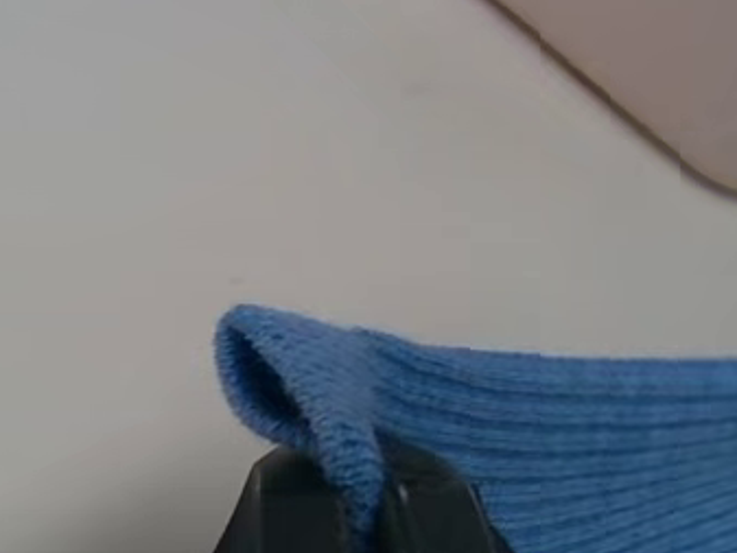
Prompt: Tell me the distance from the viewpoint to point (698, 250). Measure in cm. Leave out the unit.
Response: 31.8

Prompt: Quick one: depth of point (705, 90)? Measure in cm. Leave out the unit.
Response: 33.0

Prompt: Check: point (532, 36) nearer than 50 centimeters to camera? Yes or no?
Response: Yes

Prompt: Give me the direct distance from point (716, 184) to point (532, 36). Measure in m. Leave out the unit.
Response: 0.097

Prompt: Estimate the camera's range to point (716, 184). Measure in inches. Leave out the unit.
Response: 14.1

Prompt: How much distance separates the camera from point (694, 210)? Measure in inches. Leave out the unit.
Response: 13.3

